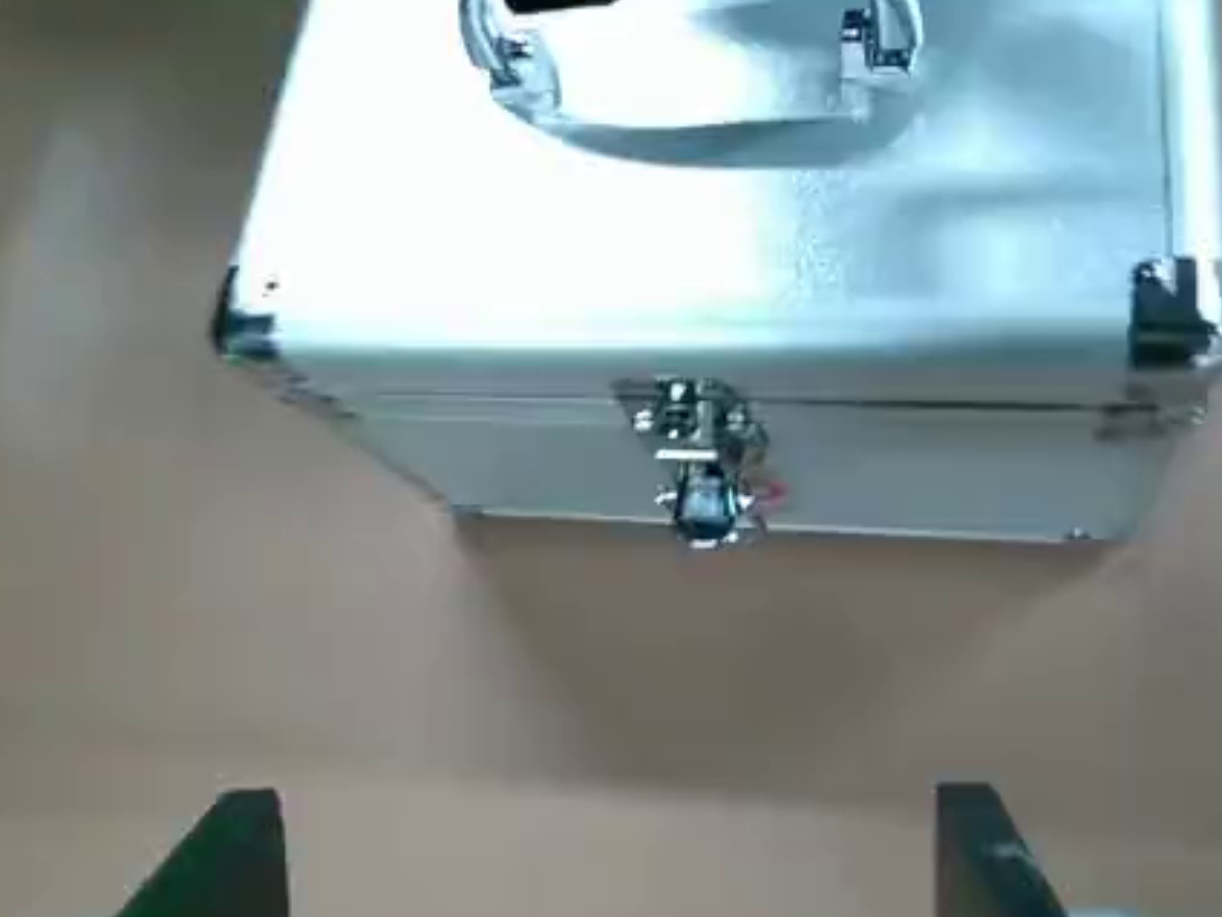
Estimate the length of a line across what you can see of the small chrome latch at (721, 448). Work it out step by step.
Actual size ≈ 2.8 cm
Edge pixels: (667, 469), (764, 432)
Size in the image = sqrt((764 - 667)^2 + (469 - 432)^2) = 104 px
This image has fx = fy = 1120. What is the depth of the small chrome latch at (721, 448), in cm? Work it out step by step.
Distance from the camera = focal length * actual size / size in the image = 1120 * 2.8 / 104 = 30.2 cm
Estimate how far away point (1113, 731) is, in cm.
34.6
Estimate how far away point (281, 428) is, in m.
0.460
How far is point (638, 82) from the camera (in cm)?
28.5
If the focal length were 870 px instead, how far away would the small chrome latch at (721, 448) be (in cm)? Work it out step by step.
Distance from the camera = focal length * actual size / size in the image = 870 * 2.8 / 104 = 23.4 cm
